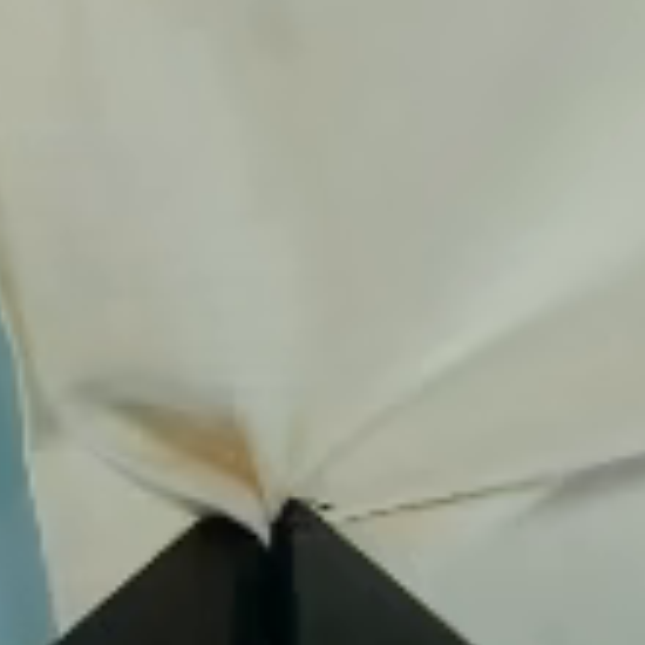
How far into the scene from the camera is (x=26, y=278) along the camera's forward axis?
0.663ft

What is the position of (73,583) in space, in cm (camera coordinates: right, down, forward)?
(-3.9, 4.1, 22.2)

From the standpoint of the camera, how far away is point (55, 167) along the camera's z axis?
0.198m

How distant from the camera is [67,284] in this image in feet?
0.673

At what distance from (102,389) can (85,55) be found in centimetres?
5.1

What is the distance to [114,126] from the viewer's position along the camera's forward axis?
199mm

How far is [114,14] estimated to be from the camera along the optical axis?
0.634 ft

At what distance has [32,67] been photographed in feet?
0.628

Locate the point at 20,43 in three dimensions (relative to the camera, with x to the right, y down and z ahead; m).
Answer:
(-0.041, -0.038, 0.189)

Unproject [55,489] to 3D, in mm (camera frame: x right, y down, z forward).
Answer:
(-41, 26, 215)

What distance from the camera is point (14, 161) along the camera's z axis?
0.639 ft

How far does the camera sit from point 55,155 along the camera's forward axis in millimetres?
197

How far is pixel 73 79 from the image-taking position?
19.4 centimetres
